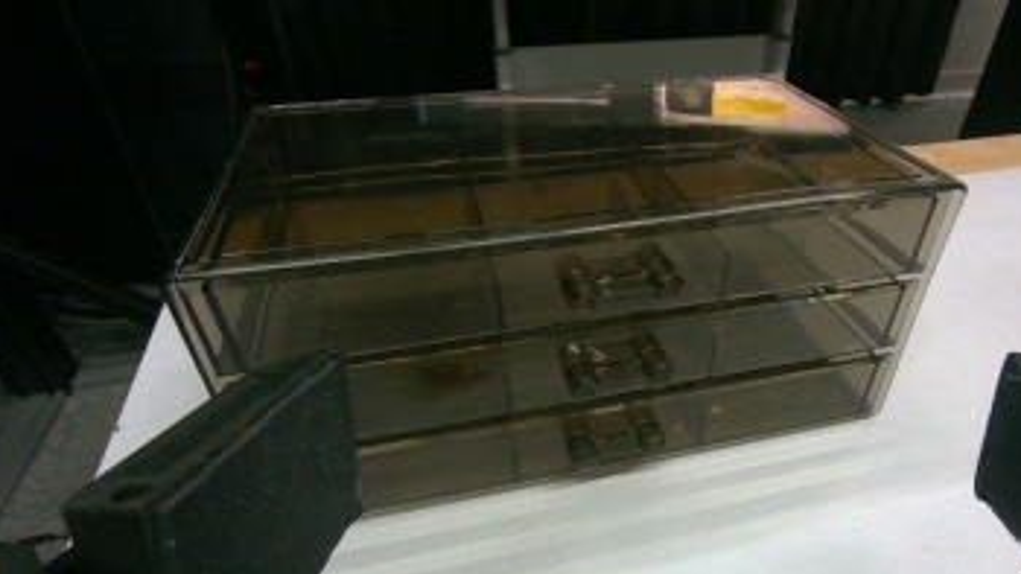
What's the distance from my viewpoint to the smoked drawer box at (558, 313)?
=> approximately 19.3cm
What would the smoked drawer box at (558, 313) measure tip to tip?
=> approximately 23.4cm
